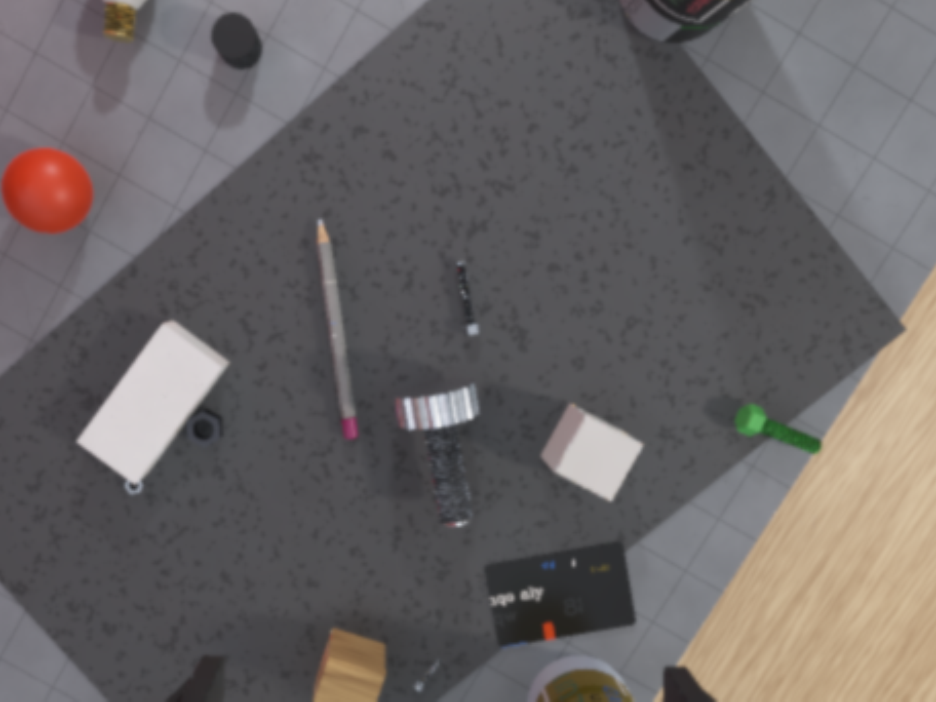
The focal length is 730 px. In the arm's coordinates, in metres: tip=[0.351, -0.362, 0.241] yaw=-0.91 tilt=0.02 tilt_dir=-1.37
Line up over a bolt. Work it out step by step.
Bolt: pixel (436, 415)
Where the gripper would land: (404, 425)
Offset right in the image ≈ 0.017 m
Offset up in the image ≈ 0.009 m
Image right, in the arm's axes = (cos(yaw), sin(yaw)) = (cos(-0.91), sin(-0.91)) = (0.614, -0.790)
Image up, in the arm's axes = (-sin(yaw), cos(yaw)) = (0.790, 0.614)
Move = offset right * image right + offset up * image up = 0.017 * (0.614, -0.790) + 0.009 * (0.790, 0.614) = (0.018, -0.008) m
Target = tip + move = (0.351, -0.362) + (0.018, -0.008) = (0.369, -0.370) m
Length of the move = sqrt(0.018^2 + (-0.008)^2) = 0.01970 m
Lined up before the move (within 0.02 m)? 0.01970 < 0.02, so yes
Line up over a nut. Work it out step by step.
Nut: pixel (198, 436)
Where the gripper would land: (404, 425)
Offset right in the image ≈ -0.123 m
Offset up in the image ≈ -0.013 m
Image right, in the arm's axes = (cos(yaw), sin(yaw)) = (cos(-0.91), sin(-0.91)) = (0.614, -0.790)
Image up, in the arm's axes = (-sin(yaw), cos(yaw)) = (0.790, 0.614)
Move = offset right * image right + offset up * image up = -0.123 * (0.614, -0.790) + (-0.013) * (0.790, 0.614) = (-0.086, 0.089) m
Target = tip + move = (0.351, -0.362) + (-0.086, 0.089) = (0.265, -0.273) m
Length of the move = sqrt((-0.086)^2 + 0.089^2) = 0.124 m
Lined up before the move (within 0.02 m)? 0.124 >= 0.02, so no
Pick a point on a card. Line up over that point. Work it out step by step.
Card: pixel (561, 594)
Where the gripper would land: (404, 425)
Offset right in the image ≈ 0.097 m
Offset up in the image ≈ -0.113 m
Image right, in the arm's axes = (cos(yaw), sin(yaw)) = (cos(-0.91), sin(-0.91)) = (0.614, -0.790)
Image up, in the arm's axes = (-sin(yaw), cos(yaw)) = (0.790, 0.614)
Move = offset right * image right + offset up * image up = 0.097 * (0.614, -0.790) + (-0.113) * (0.790, 0.614) = (-0.030, -0.146) m
Target = tip + move = (0.351, -0.362) + (-0.030, -0.146) = (0.321, -0.508) m
Length of the move = sqrt((-0.030)^2 + (-0.146)^2) = 0.149 m
Lined up before the move (within 0.02 m)? 0.149 >= 0.02, so no
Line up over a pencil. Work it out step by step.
Pencil: pixel (335, 333)
Where the gripper would land: (404, 425)
Offset right in the image ≈ -0.040 m
Offset up in the image ≈ 0.049 m
Image right, in the arm's axes = (cos(yaw), sin(yaw)) = (cos(-0.91), sin(-0.91)) = (0.614, -0.790)
Image up, in the arm's axes = (-sin(yaw), cos(yaw)) = (0.790, 0.614)
Move = offset right * image right + offset up * image up = -0.040 * (0.614, -0.790) + 0.049 * (0.790, 0.614) = (0.014, 0.062) m
Target = tip + move = (0.351, -0.362) + (0.014, 0.062) = (0.365, -0.300) m
Length of the move = sqrt(0.014^2 + 0.062^2) = 0.064 m
Lined up before the move (within 0.02 m)? 0.064 >= 0.02, so no
